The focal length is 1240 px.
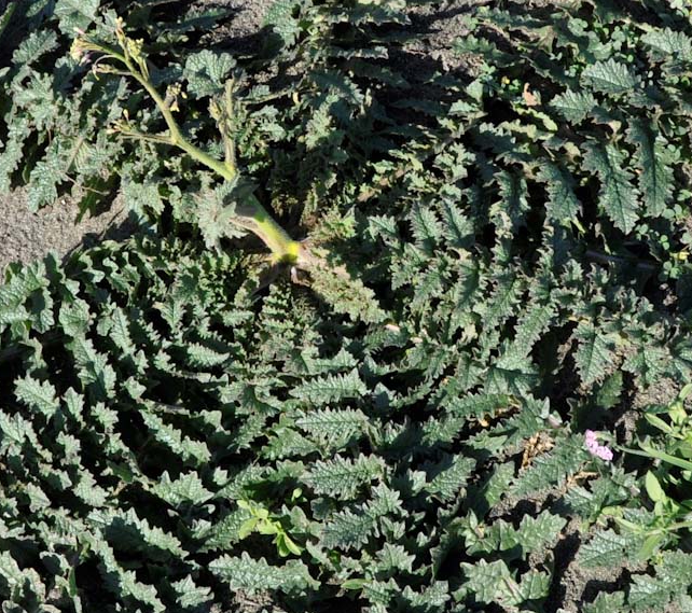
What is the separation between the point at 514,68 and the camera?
3685 mm

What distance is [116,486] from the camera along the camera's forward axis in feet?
10.1

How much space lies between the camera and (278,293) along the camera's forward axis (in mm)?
3257

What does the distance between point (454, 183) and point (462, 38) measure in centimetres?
61

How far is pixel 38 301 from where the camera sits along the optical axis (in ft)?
10.7

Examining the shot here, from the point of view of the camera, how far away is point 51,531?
302 cm

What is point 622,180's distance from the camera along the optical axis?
345 centimetres

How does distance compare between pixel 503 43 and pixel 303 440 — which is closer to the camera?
pixel 303 440

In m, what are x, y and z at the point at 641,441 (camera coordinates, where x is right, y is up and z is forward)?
(0.73, -0.33, 3.10)

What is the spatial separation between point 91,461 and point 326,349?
2.20 feet

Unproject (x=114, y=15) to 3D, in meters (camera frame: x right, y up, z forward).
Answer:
(-0.63, 0.79, 3.37)

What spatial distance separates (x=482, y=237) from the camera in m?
3.43

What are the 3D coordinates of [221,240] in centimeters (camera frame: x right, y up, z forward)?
(-34, 18, 342)

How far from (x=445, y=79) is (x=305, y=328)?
93cm

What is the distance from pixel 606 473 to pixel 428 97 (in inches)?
48.6

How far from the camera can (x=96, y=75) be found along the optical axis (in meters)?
3.59

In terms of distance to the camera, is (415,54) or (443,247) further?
(415,54)

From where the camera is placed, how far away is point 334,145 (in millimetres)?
3380

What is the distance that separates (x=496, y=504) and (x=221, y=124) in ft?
3.94

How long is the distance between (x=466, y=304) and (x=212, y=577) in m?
0.94

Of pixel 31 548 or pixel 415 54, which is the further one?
pixel 415 54
